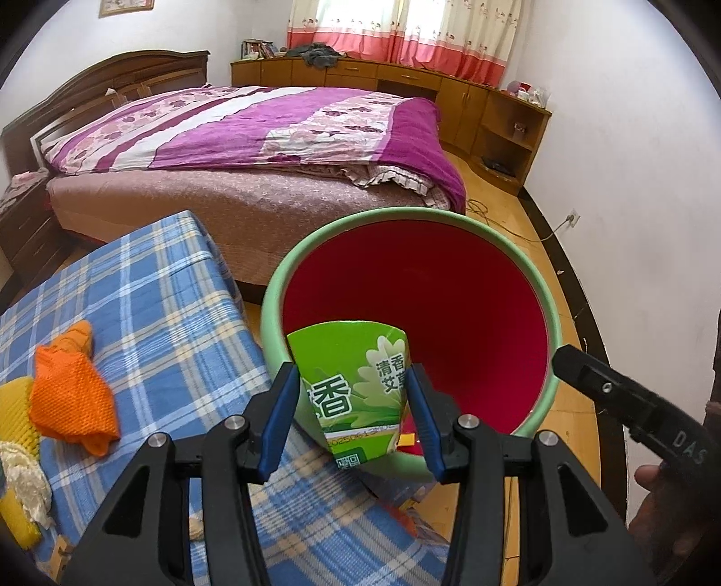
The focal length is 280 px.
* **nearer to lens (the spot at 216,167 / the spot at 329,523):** the spot at 329,523
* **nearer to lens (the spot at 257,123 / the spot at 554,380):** the spot at 554,380
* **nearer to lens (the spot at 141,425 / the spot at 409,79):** the spot at 141,425
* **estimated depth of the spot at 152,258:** 0.236 m
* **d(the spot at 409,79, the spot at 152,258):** 2.838 m
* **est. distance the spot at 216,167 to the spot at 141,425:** 0.664 m
